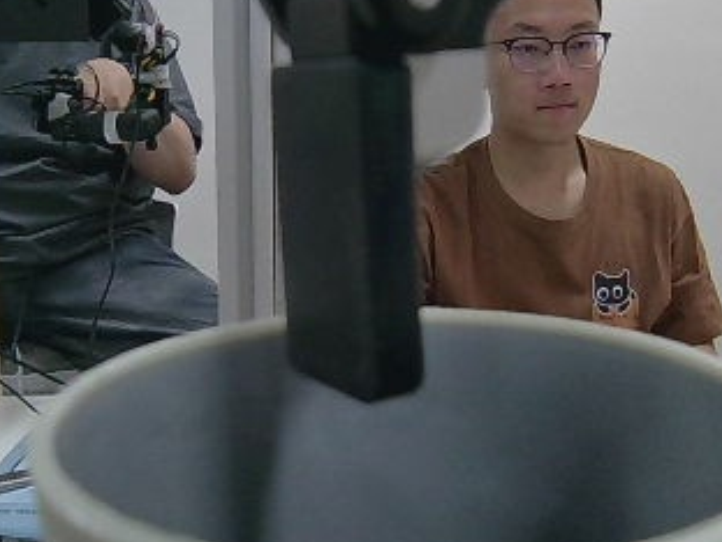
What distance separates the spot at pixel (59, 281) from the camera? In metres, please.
1.516 m.
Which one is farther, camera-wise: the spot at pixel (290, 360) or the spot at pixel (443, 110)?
The spot at pixel (443, 110).
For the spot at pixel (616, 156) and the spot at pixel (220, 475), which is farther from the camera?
The spot at pixel (616, 156).
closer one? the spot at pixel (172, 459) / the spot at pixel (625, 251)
The spot at pixel (172, 459).
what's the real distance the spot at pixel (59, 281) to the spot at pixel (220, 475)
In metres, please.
1.428 m.
